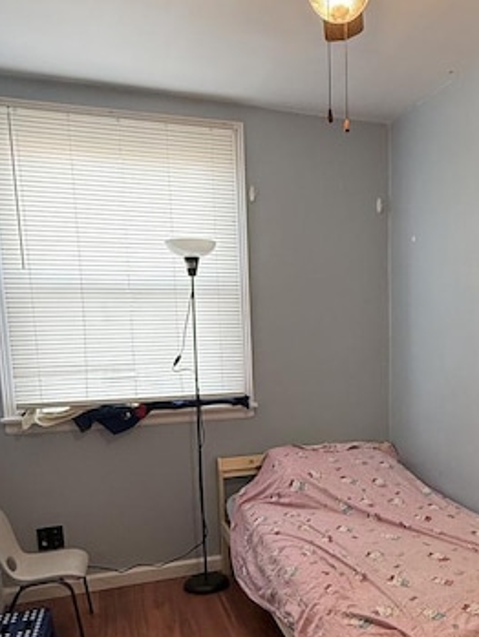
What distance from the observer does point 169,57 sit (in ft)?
9.92

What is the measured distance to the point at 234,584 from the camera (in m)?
3.27

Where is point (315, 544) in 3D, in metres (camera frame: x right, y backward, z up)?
(0.32, -2.42, -0.96)

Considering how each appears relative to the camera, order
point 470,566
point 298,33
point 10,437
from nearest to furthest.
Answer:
point 470,566
point 298,33
point 10,437

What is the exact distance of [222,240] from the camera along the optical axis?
3.61 m

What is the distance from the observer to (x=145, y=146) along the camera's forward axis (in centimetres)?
354

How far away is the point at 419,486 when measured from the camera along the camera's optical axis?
3.07 m

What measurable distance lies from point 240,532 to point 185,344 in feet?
3.69

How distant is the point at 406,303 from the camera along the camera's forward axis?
3539 millimetres

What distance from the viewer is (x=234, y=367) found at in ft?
11.8

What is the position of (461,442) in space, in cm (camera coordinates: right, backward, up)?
(116, -295, -65)

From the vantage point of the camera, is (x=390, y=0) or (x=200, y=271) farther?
(x=200, y=271)

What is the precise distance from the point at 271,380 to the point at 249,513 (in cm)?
91

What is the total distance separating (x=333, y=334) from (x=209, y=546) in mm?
1473

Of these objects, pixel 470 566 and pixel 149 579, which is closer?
pixel 470 566

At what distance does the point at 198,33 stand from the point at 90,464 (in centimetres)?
212

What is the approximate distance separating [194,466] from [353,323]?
4.21 feet

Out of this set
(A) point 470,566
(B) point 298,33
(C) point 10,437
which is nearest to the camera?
(A) point 470,566

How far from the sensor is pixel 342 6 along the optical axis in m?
1.61

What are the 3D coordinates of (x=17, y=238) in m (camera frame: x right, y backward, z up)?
(-1.05, -3.40, 0.34)

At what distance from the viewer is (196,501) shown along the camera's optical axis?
3.49m

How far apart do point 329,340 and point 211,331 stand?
0.71 m

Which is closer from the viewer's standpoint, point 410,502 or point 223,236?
point 410,502
